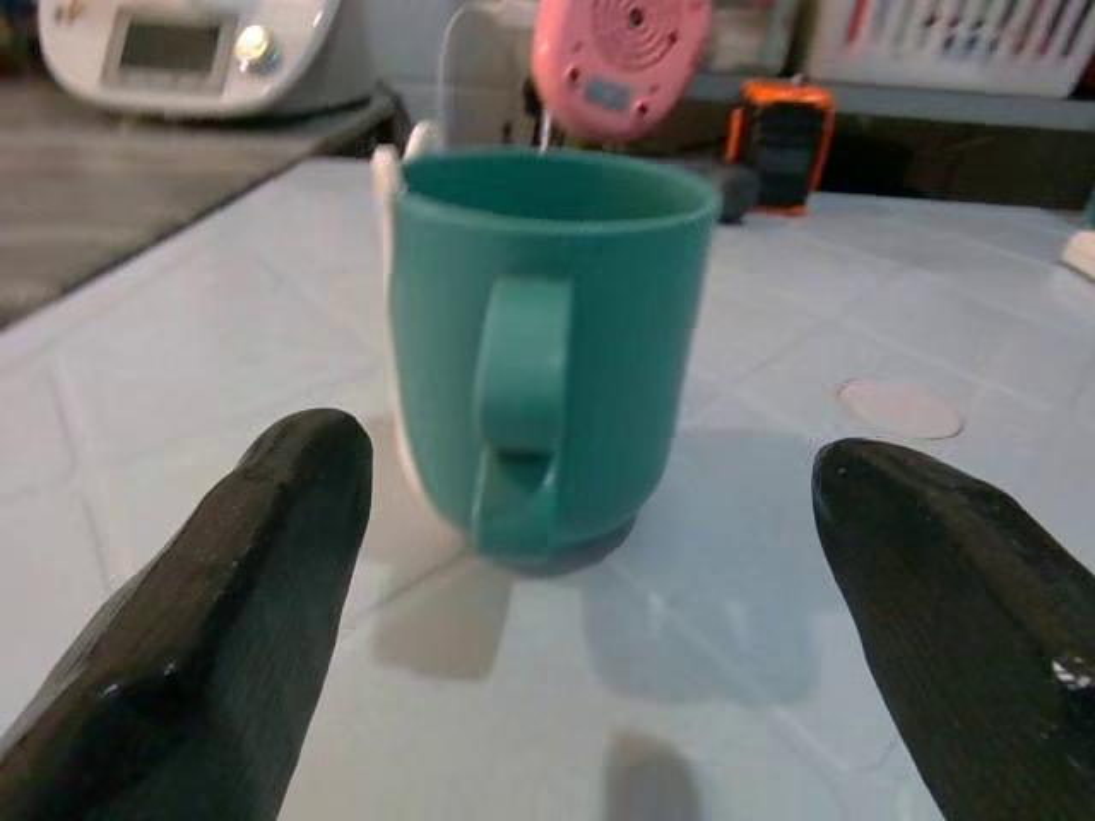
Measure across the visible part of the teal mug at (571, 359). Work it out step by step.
True span ≈ 7.2 cm
Edges: (391, 324), (681, 381)
Span in the image = √((681 - 391)² + (381 - 324)²) = 296 px
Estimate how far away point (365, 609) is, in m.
0.173
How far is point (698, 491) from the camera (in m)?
0.221
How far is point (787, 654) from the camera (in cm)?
16.8
